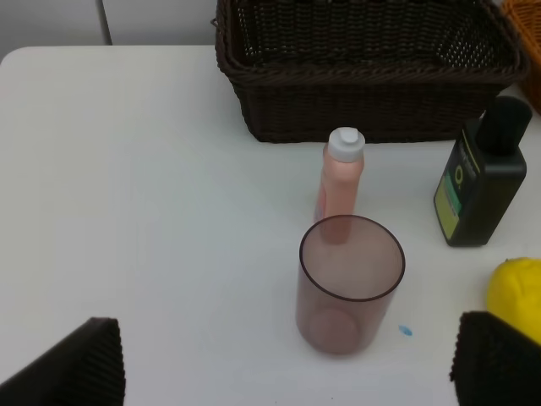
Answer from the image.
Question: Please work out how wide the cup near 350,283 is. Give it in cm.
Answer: 6.5

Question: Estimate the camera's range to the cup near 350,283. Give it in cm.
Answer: 37.8

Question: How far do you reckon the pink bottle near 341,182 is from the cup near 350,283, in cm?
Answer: 8.0

